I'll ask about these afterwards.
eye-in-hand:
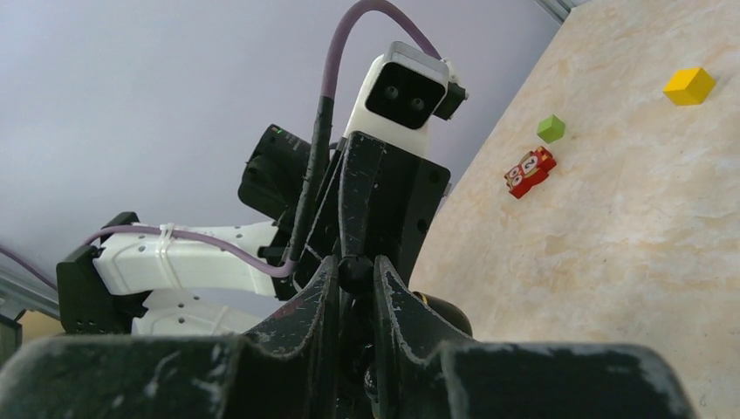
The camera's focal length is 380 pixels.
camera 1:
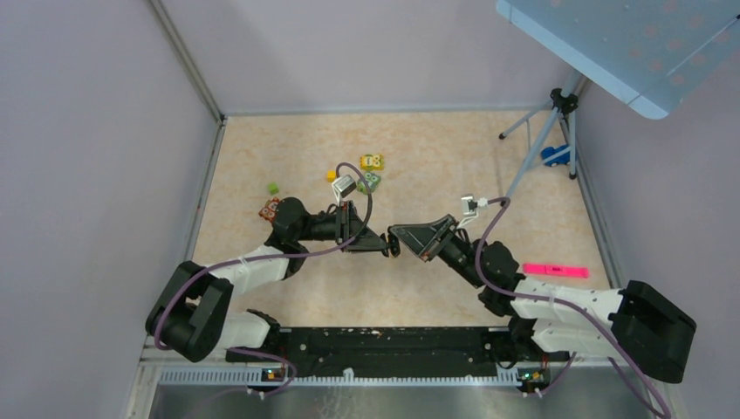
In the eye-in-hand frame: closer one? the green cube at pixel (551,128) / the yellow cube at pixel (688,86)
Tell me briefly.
The yellow cube, by the look of it.
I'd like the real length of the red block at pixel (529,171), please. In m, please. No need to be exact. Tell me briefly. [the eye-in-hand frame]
Roughly 0.07 m at its longest.
